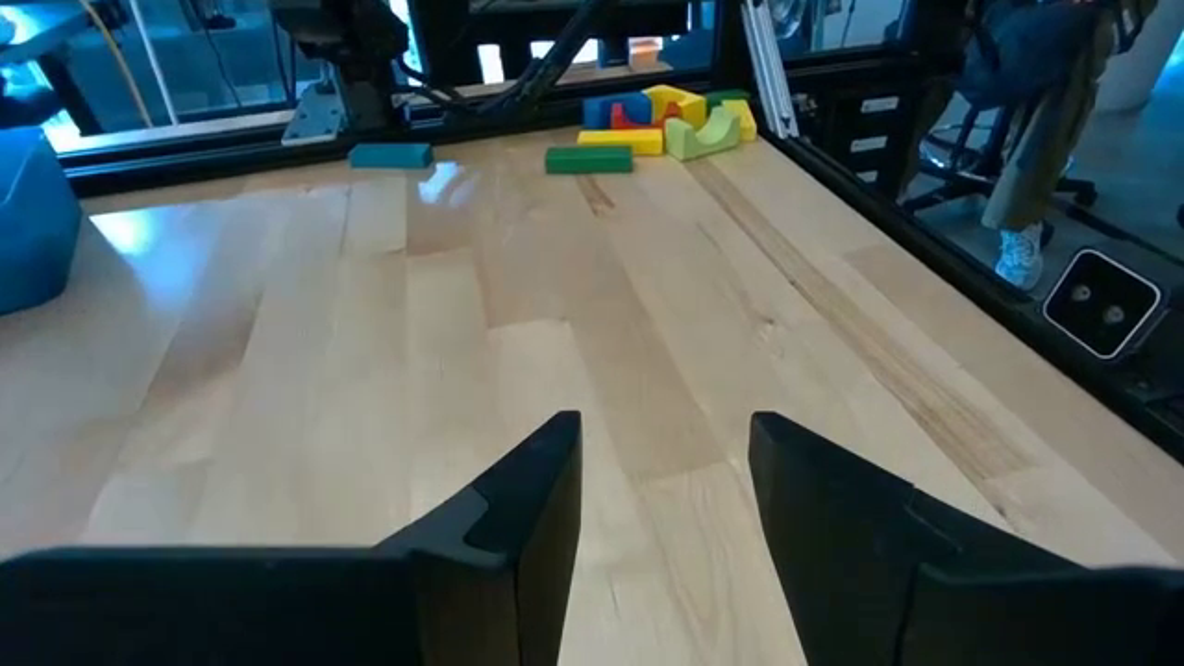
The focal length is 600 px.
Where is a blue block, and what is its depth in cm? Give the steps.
Pixel: (372, 156)
Opposite edges: (350, 156), (431, 156)
Size in the image = 431 - 350 = 81 px
Actual size ~ 7.6 cm
Distance = focal length * actual size / size in the image = 600 * 7.6 / 81 = 56.3 cm
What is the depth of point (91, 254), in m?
0.444
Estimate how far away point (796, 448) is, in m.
0.088
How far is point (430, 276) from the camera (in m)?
0.401
